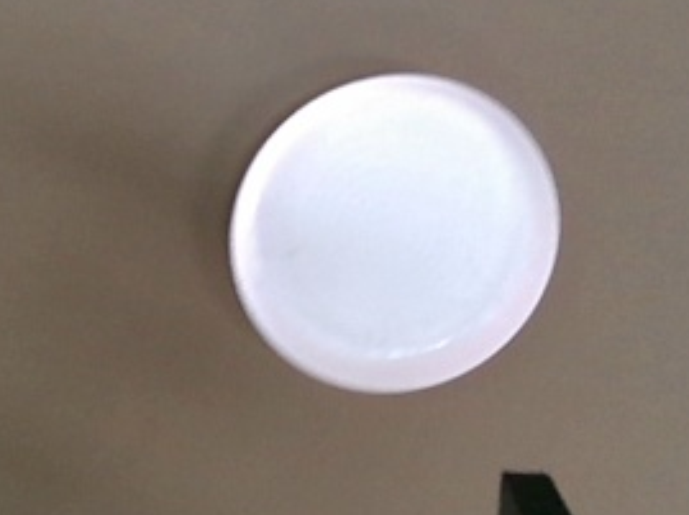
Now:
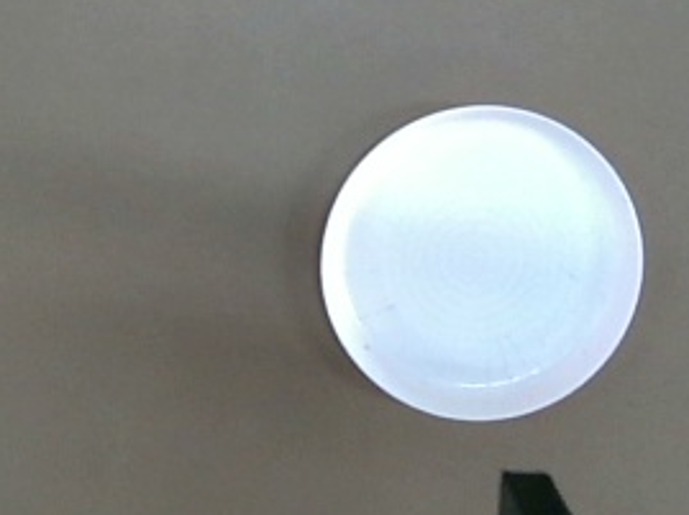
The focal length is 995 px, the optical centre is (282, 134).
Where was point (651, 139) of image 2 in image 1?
[592, 163]
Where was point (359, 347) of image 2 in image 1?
[250, 284]
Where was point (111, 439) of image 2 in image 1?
out of view
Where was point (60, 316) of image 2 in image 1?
out of view
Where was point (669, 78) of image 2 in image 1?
[628, 109]
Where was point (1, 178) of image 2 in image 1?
out of view
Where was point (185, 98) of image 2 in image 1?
out of view
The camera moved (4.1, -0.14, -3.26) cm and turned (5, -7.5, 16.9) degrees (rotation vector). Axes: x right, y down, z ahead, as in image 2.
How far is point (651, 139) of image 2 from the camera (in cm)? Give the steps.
In image 1: (592, 163)
Lens distortion: small
Corrected for the turn = (592, 163) rotated by (-5, 7.5, -16.9) degrees = (749, 136)
Shift in x = 749 - 651 = 98 px
Pixels from centre = 749 - 282 = 467 px
Depth = (focal length * move right - pixels from centre * move ahead) / shift = (995 * 4.1 - 467 * (-3.26)) / 98 = (4079.5 - (-1522.42)) / 98 = 5601.92 / 98 = 57.2 cm
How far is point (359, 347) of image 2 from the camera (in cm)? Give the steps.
In image 1: (250, 284)
Lens distortion: small
Corrected for the turn = (250, 284) rotated by (-5, 7.5, -16.9) degrees = (439, 358)
Shift in x = 439 - 359 = 80 px
Pixels from centre = 439 - 282 = 157 px
Depth = (focal length * move right - pixels from centre * move ahead) / shift = (995 * 4.1 - 157 * (-3.26)) / 80 = (4079.5 - (-511.82)) / 80 = 4591.32 / 80 = 57.4 cm
